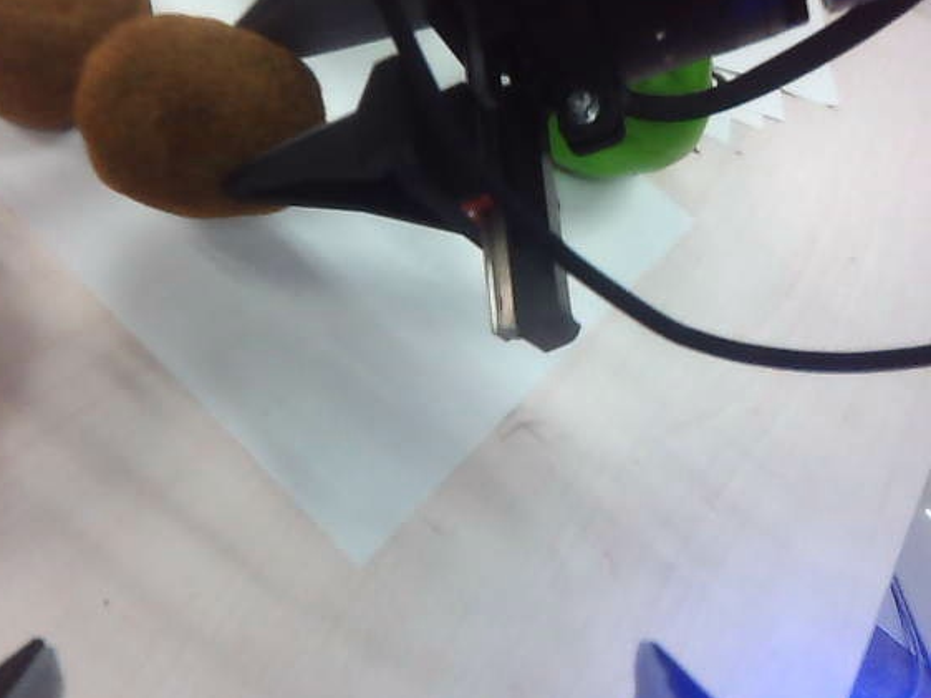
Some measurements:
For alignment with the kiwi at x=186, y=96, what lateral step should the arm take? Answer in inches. left: 2.1
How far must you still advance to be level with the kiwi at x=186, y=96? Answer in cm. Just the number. 14.3
